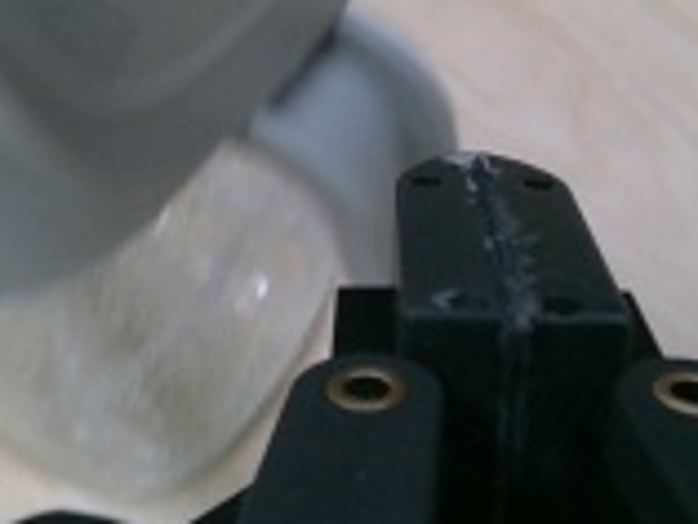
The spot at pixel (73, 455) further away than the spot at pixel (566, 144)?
No.

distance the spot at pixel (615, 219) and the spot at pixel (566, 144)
About 0.9 inches.

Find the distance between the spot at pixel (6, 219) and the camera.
About 4.3 inches.

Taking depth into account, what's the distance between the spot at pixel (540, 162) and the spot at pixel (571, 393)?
About 5.7 inches.

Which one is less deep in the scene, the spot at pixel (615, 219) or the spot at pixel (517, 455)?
The spot at pixel (517, 455).

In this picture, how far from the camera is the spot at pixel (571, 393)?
About 3.1 inches.

